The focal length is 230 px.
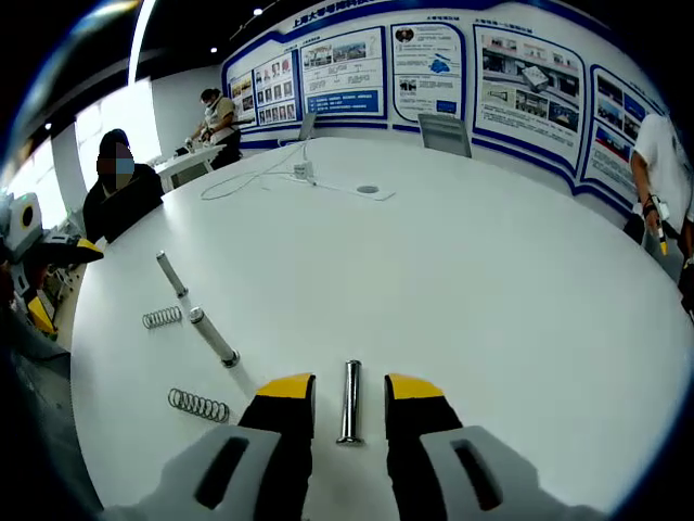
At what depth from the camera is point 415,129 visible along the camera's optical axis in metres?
1.789

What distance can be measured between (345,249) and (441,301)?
126 millimetres

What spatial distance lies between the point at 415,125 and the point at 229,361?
224.6 cm

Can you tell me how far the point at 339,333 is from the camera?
17.7 centimetres

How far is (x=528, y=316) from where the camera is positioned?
0.173 metres

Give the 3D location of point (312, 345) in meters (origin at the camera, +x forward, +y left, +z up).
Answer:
(0.168, 0.030, -0.060)

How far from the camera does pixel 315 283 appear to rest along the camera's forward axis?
0.732 ft

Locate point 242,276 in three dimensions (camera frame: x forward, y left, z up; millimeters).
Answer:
(235, 122, -9)

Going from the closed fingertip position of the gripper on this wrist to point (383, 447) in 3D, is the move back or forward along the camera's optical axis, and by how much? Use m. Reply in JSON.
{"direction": "back", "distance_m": 0.019}

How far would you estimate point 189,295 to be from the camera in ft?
0.692

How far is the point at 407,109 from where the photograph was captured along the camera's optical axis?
169.8 cm

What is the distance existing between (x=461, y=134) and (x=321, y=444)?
1.680m

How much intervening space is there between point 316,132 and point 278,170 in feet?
7.958

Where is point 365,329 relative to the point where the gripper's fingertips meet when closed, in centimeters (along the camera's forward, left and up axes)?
(5.4, -0.8, 1.3)

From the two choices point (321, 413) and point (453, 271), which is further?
point (453, 271)

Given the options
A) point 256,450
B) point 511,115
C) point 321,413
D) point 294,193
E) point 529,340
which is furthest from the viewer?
point 511,115

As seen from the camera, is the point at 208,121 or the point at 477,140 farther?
the point at 208,121

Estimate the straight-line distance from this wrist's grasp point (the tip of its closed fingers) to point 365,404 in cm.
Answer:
2.9

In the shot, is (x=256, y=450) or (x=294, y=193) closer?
(x=256, y=450)

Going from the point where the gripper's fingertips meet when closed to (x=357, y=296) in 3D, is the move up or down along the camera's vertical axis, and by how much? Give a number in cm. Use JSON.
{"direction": "up", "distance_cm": 3.6}

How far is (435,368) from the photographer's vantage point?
0.485ft

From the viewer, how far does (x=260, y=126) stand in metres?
3.014

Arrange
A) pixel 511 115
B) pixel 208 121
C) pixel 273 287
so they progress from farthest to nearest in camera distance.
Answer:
pixel 208 121 → pixel 511 115 → pixel 273 287

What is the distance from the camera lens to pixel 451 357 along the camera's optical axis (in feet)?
0.503

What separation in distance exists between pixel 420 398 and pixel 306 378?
5.3 cm

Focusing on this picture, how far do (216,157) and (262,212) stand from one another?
224.4cm

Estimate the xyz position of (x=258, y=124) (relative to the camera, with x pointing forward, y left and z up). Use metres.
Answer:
(2.998, 1.531, 2.389)
